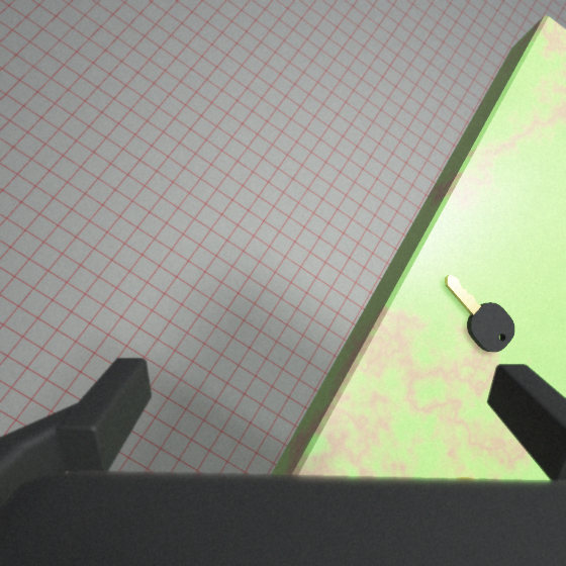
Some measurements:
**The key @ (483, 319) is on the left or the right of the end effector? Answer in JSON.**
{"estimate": "right"}

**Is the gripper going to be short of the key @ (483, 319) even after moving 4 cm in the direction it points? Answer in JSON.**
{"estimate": true}

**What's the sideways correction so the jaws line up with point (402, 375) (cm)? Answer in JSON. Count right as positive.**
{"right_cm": 4.8}

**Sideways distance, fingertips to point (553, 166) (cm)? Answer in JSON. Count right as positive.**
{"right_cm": 15.1}

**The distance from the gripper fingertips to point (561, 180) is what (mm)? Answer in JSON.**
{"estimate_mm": 208}

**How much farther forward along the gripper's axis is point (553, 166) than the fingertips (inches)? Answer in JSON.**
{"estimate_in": 5.2}

